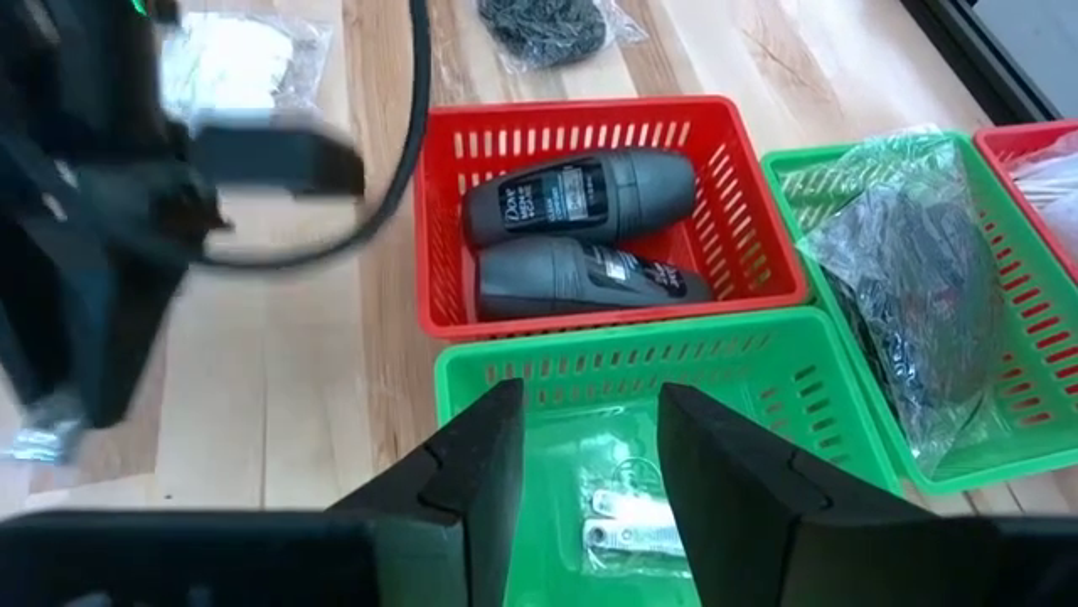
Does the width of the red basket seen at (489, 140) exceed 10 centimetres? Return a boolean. true
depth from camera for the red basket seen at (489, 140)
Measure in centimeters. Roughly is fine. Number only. 26
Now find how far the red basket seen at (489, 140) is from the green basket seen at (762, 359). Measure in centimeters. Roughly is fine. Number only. 16
